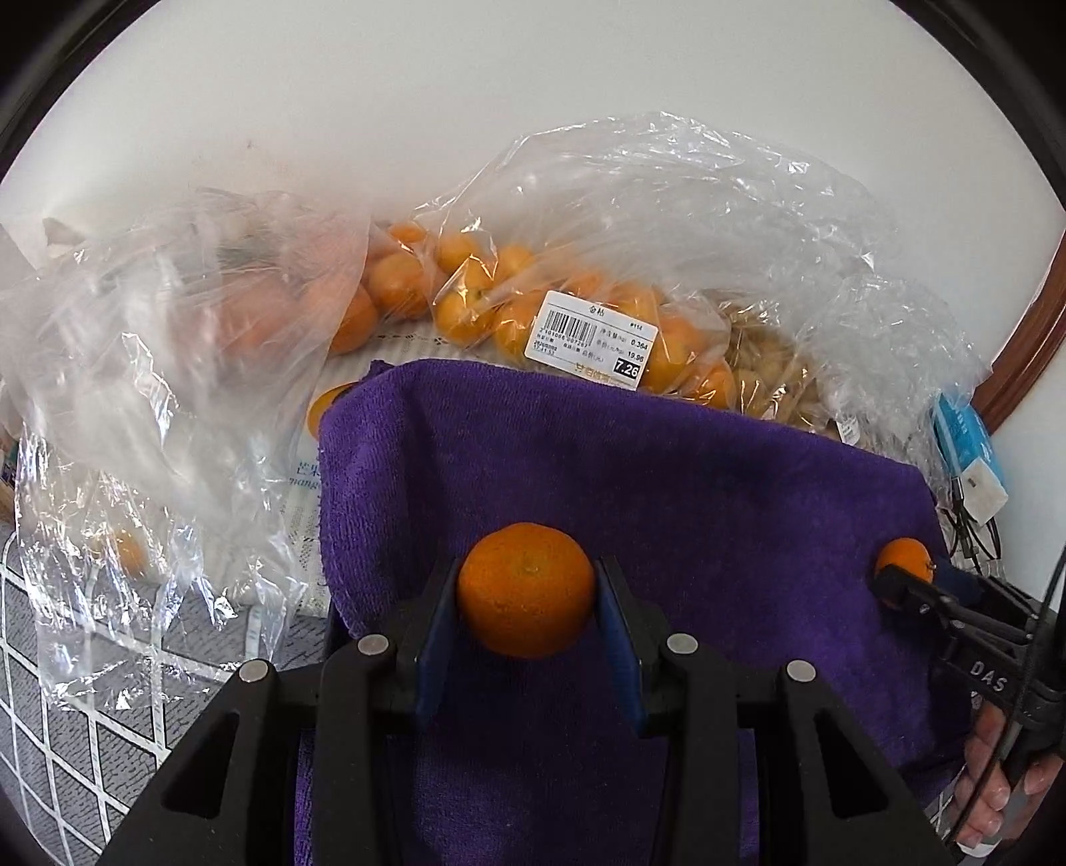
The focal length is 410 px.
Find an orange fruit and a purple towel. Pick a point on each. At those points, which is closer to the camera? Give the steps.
Orange fruit: pixel (527, 581), depth ≈ 10.1 cm
Purple towel: pixel (753, 527), depth ≈ 16.9 cm
Depths: 10.1 < 16.9
Closer: orange fruit
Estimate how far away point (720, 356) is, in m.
0.204
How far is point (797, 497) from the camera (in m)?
0.181
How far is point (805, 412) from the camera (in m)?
0.191
